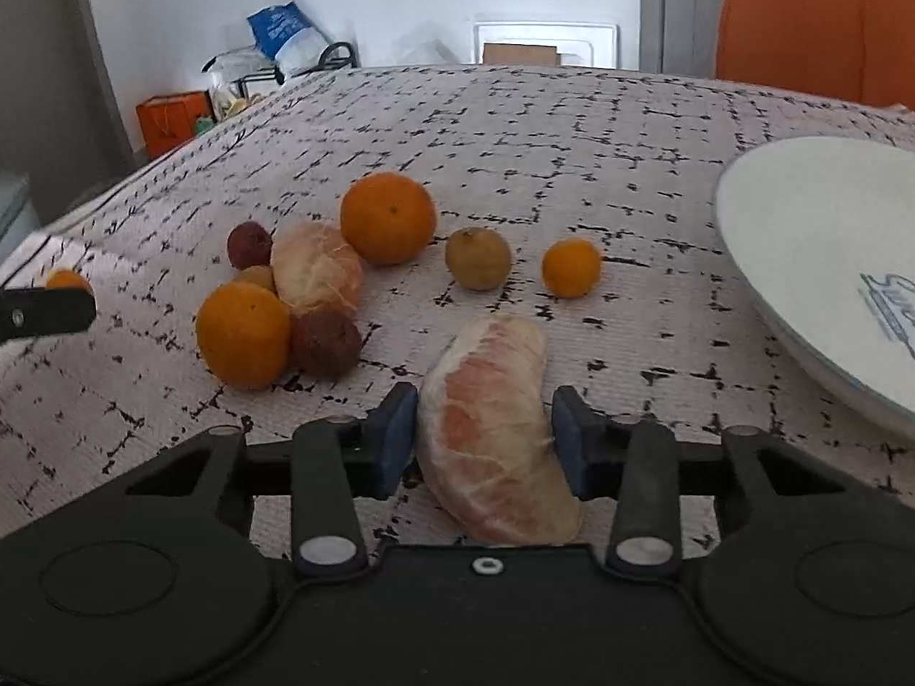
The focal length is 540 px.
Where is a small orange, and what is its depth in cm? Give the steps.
Position in the image: (386, 212)
Edge pixels: (354, 183), (421, 251)
Apparent span = √((421 − 354)² + (251 − 183)²) = 95 px
Actual span ≈ 4.3 cm
Depth = focal length × actual span / apparent span = 540 × 4.3 / 95 = 24.4 cm
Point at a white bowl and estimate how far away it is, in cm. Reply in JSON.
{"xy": [896, 277], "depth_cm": 20.3}
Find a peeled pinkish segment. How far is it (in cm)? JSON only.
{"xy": [491, 466], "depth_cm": 11.2}
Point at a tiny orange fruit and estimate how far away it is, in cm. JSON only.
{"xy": [241, 323], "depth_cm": 17.4}
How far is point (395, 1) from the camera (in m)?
1.708
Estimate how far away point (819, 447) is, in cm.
14.7
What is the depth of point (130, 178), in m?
0.380
